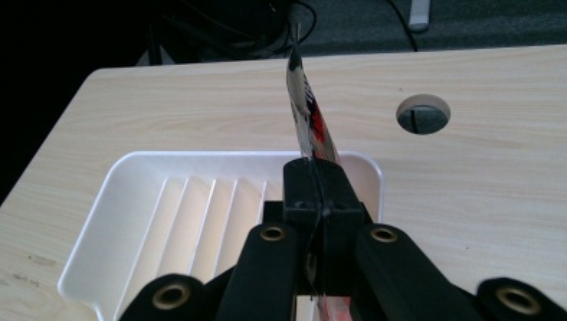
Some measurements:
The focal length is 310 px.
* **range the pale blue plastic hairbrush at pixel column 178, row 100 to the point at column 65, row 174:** no pale blue plastic hairbrush in view
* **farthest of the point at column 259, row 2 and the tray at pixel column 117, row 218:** the point at column 259, row 2
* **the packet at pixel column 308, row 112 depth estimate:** 0.11 m
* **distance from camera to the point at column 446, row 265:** 0.24 m
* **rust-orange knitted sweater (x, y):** not in the image
